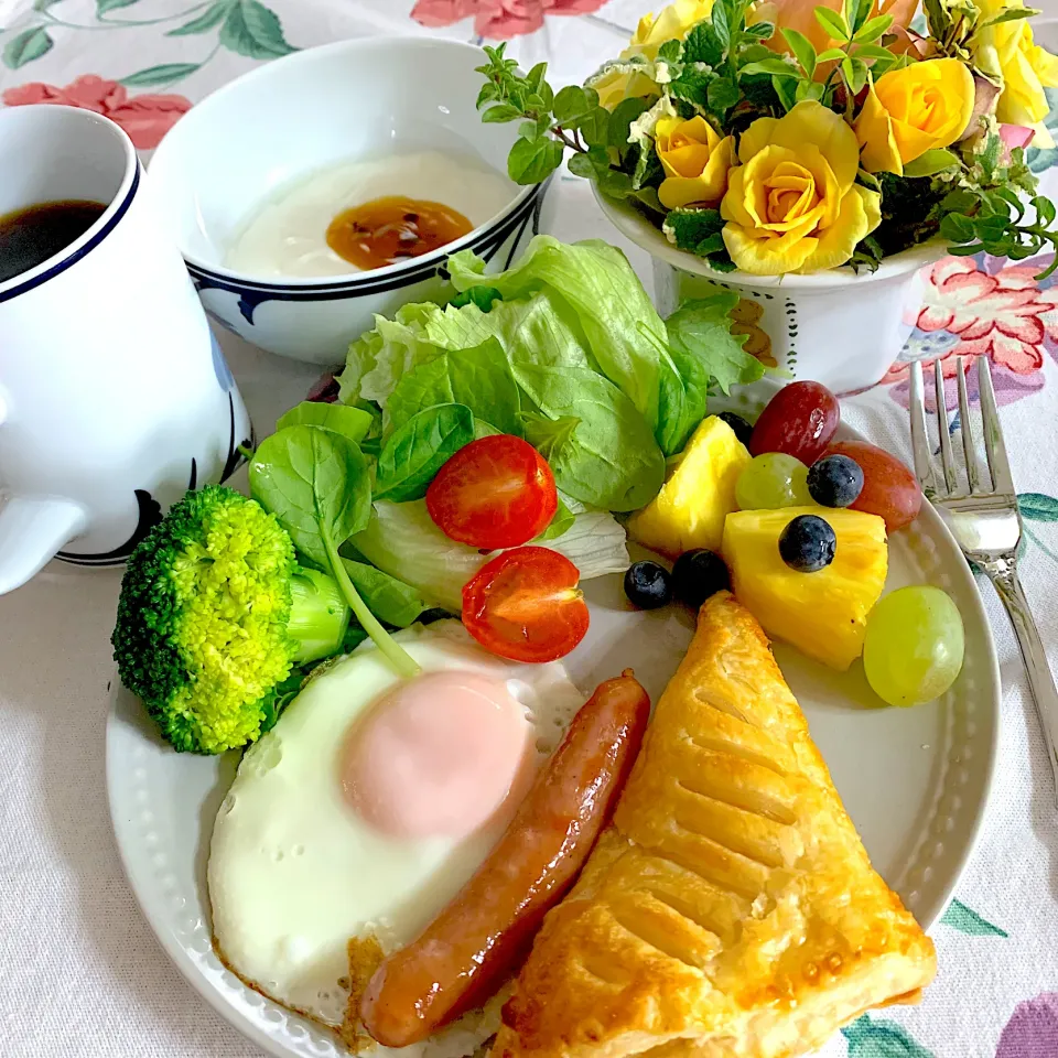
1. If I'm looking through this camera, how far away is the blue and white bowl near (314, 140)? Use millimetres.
about 504 millimetres
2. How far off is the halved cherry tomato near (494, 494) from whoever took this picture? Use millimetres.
about 389 millimetres
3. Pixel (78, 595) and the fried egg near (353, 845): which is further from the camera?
pixel (78, 595)
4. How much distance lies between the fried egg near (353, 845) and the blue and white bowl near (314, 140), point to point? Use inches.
about 10 inches
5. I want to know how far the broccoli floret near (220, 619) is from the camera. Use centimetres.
about 37 centimetres
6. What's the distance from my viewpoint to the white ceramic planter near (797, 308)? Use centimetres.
about 42 centimetres
